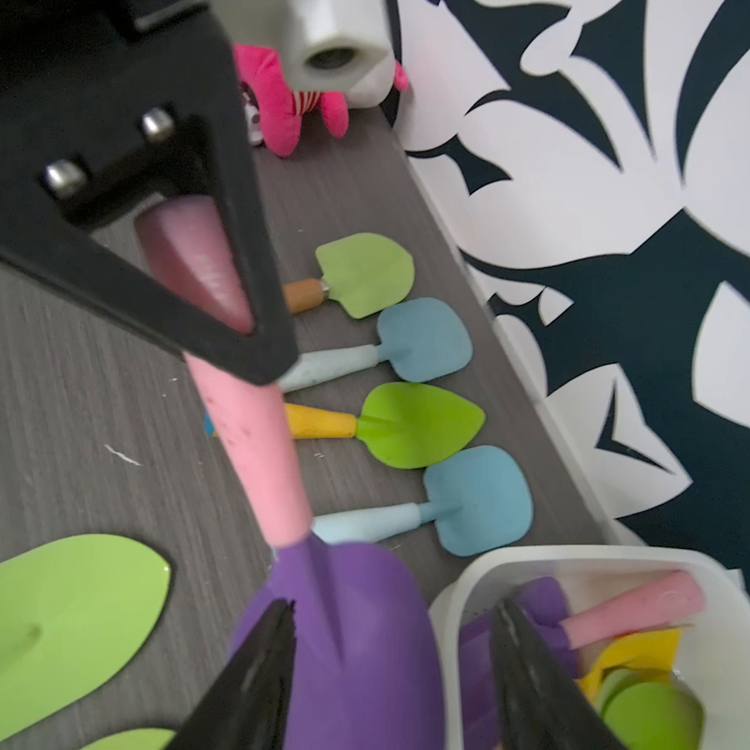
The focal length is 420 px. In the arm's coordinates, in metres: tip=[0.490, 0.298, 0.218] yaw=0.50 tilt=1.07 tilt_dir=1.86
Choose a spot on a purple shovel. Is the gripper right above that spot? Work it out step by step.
Purple shovel: at (340, 642)
Going straight down, the gripper lands at: (335, 632)
Offset right in the picture ≈ 0.003 m
Offset up in the picture ≈ -0.003 m
Picture right, in the arm's axes = (cos(yaw), sin(yaw)) = (cos(0.50), sin(0.50)) = (0.878, 0.479)
Picture up, in the arm's axes = (-sin(yaw), cos(yaw)) = (-0.479, 0.878)
Move = offset right × picture right + offset up × picture up = 0.003 × (0.878, 0.479) + (-0.003) × (-0.479, 0.878) = (0.004, -0.001) m
Goal = tip + move = (0.490, 0.298) + (0.004, -0.001) = (0.494, 0.297) m
Length of the move = √(0.004² + (-0.001)²) = 0.004 m
Lined up (within 0.02 m)? 0.004 < 0.02, so yes
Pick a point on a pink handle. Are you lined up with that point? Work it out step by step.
Pink handle: at (669, 600)
Going straight down, the gripper lands at: (335, 632)
Offset right in the picture ≈ 0.246 m
Offset up in the picture ≈ 0.026 m
Picture right, in the arm's axes = (cos(yaw), sin(yaw)) = (cos(0.50), sin(0.50)) = (0.878, 0.479)
Picture up, in the arm's axes = (-sin(yaw), cos(yaw)) = (-0.479, 0.878)
Move = offset right × picture right + offset up × picture up = 0.246 × (0.878, 0.479) + 0.026 × (-0.479, 0.878) = (0.204, 0.141) m
Goal = tip + move = (0.490, 0.298) + (0.204, 0.141) = (0.694, 0.439) m
Length of the move = √(0.204² + 0.141²) = 0.248 m
Lined up (within 0.02 m)? 0.248 ≥ 0.02, so no
